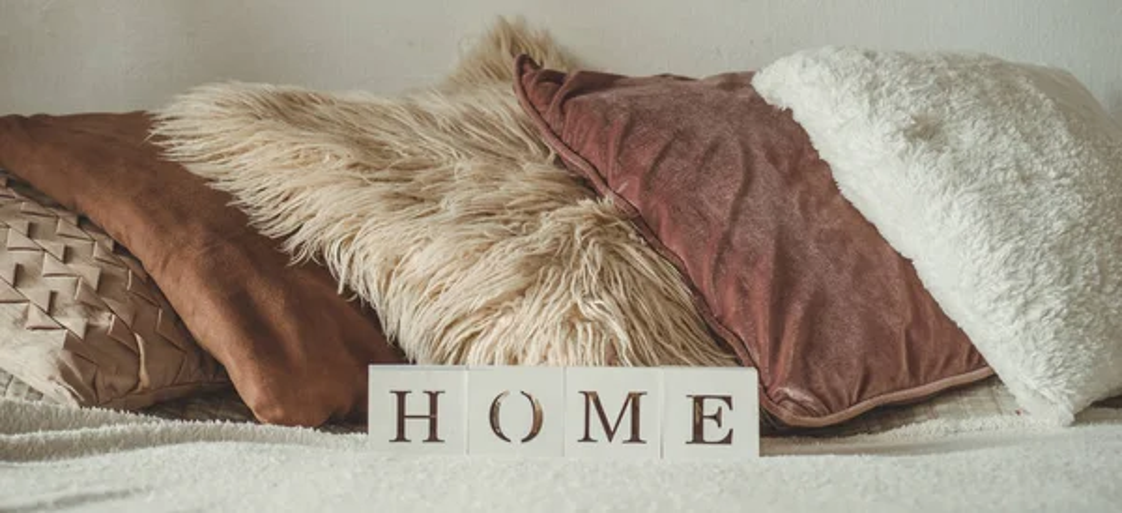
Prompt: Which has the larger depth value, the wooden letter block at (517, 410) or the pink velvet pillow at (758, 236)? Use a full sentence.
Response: Of the wooden letter block at (517, 410) and the pink velvet pillow at (758, 236), the one sitting further away is the pink velvet pillow.

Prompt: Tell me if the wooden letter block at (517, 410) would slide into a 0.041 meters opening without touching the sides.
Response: no

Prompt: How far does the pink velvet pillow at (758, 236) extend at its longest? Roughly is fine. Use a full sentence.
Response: The longest measurement of the pink velvet pillow at (758, 236) is around 0.5 meters.

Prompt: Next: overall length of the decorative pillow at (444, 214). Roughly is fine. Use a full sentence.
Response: The real-world length of the decorative pillow at (444, 214) comes to approximately 0.5 meters.

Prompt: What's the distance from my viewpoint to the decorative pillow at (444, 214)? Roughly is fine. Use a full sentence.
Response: The scene depth at the decorative pillow at (444, 214) is 1.6 meters.

